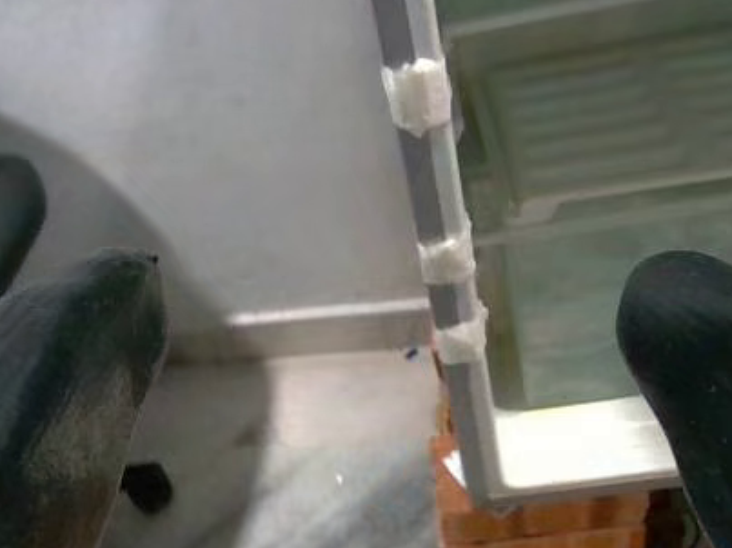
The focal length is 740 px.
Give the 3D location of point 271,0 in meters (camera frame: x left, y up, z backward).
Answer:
(0.111, 0.320, -0.852)

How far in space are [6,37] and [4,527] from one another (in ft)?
3.246

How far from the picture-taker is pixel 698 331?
8.2 centimetres

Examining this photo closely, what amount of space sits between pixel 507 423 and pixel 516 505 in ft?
0.251

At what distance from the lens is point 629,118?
64.7 centimetres

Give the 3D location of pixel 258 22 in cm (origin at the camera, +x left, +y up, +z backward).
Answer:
(12.8, 29.9, -86.8)

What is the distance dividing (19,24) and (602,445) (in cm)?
81.9

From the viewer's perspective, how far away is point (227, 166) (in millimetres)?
990

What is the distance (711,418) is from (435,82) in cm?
36.6

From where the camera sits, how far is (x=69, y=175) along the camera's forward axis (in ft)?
3.345

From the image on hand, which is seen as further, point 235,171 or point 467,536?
point 235,171

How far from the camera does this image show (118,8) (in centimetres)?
87.0

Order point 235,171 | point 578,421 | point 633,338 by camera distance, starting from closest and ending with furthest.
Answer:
1. point 633,338
2. point 578,421
3. point 235,171

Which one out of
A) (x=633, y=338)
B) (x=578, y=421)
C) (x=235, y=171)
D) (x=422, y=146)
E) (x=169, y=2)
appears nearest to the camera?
(x=633, y=338)

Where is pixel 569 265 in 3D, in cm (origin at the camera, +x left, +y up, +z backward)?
(-16.9, 0.7, -62.2)

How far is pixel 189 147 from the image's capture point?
0.977 m

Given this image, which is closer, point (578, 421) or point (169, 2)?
point (578, 421)

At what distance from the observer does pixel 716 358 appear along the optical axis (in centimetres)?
7.9

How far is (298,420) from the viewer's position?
43.78 inches

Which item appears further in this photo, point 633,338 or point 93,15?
point 93,15

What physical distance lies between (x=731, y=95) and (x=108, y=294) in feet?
2.228

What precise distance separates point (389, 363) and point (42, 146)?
0.593m

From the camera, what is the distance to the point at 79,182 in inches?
40.44
